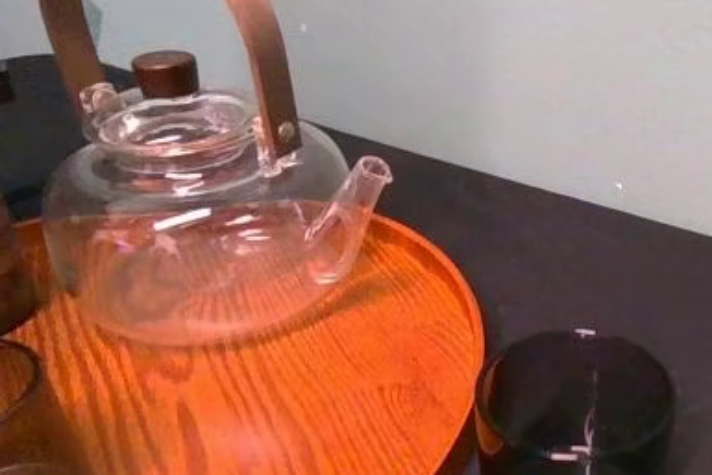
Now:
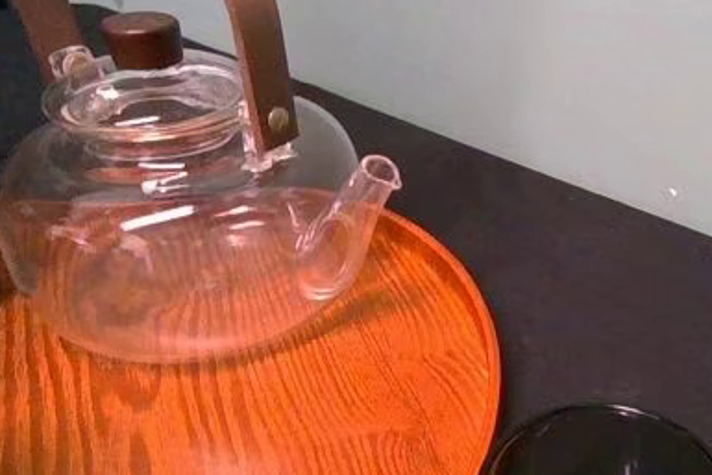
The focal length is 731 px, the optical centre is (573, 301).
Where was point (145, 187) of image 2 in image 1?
[173, 193]
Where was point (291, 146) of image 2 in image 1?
[295, 155]
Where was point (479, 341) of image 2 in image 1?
[463, 312]
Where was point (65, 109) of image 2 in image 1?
[102, 133]
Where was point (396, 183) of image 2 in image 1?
[388, 178]
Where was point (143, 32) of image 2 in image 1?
[167, 67]
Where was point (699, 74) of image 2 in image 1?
[633, 82]
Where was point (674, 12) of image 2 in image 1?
[607, 30]
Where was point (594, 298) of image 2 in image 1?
[557, 274]
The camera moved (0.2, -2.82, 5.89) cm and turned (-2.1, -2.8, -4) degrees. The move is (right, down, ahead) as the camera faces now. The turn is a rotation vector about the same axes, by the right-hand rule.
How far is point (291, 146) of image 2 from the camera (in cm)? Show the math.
Same point in image 1: (295, 155)
Lens distortion: small
Without the rotation = (295, 155) rotated by (2.1, 2.8, 4) degrees = (345, 112)
Disparity in x = 345 - 291 = 54 px
Pixels from centre = 345 - 573 = -228 px
Depth = (focal length * move right - pixels from centre * move ahead) / disparity = (731 * 0.2 - (-228) * 5.89) / 54 = (146.2 - (-1342.92)) / 54 = 1489.12 / 54 = 27.6 cm
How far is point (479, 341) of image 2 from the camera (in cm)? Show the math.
Same point in image 1: (463, 312)
Lens distortion: small
Without the rotation = (463, 312) rotated by (2.1, 2.8, 4) degrees = (500, 279)
Disparity in y = 279 - 341 = -62 px
Pixels from centre = 279 - 301 = -22 px
Depth = (focal length * move down - pixels from centre * move ahead) / disparity = (731 * (-2.82) - (-22) * 5.89) / (-62) = (-2061.42 - (-129.58)) / (-62) = -1931.84 / (-62) = 31.2 cm
